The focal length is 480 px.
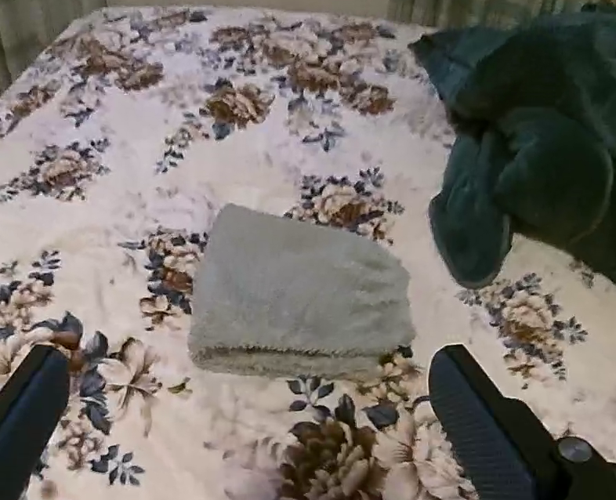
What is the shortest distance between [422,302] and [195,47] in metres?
0.931

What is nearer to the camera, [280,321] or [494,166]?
[280,321]

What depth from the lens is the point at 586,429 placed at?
61.6 centimetres

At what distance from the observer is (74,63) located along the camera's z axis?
1.150m

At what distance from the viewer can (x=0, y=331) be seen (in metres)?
0.612

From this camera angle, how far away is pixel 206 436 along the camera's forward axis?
569 mm

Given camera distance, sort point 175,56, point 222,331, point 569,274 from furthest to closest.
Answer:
point 175,56
point 569,274
point 222,331

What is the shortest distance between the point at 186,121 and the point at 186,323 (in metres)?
0.506

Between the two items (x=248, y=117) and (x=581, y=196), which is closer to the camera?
(x=581, y=196)

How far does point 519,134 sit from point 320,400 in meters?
0.570

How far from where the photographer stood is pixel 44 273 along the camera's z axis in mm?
692

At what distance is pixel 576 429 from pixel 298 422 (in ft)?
1.403

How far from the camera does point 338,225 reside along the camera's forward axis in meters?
0.839

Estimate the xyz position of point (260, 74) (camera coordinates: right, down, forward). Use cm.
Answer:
(-11.2, -43.5, 113.2)

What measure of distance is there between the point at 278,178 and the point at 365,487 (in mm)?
570

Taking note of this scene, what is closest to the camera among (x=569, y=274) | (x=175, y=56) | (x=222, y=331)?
(x=222, y=331)

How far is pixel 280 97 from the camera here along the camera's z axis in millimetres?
1072

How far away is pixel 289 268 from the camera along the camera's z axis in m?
0.671

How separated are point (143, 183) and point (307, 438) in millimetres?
544

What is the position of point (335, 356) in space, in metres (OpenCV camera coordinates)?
(0.037, 0.137, 0.603)

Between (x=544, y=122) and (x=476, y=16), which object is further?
(x=476, y=16)

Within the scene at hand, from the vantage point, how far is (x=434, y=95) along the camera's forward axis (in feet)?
3.718

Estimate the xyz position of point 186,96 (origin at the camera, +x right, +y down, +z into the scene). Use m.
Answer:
(-0.277, -0.355, 1.045)
